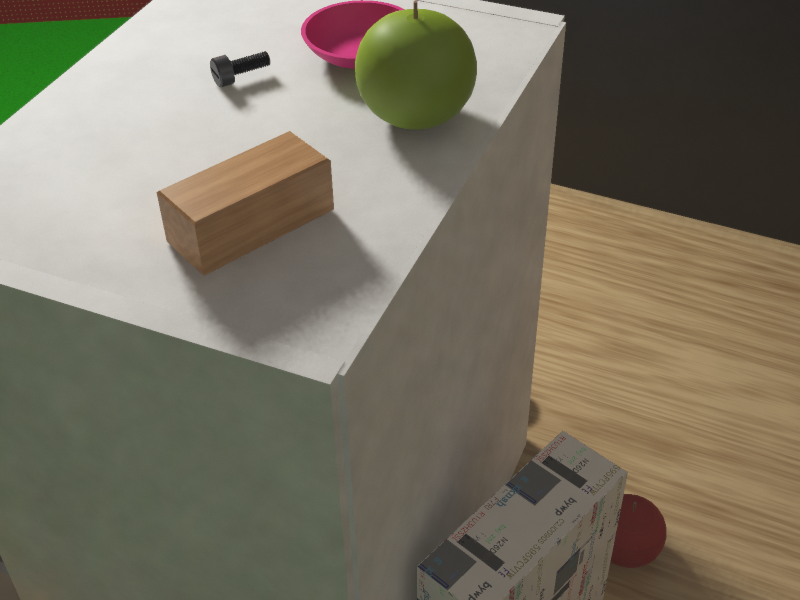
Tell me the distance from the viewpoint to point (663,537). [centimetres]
About 93.8 cm
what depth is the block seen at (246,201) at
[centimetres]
About 56.2 cm
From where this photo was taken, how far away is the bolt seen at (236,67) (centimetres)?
About 70.3 cm
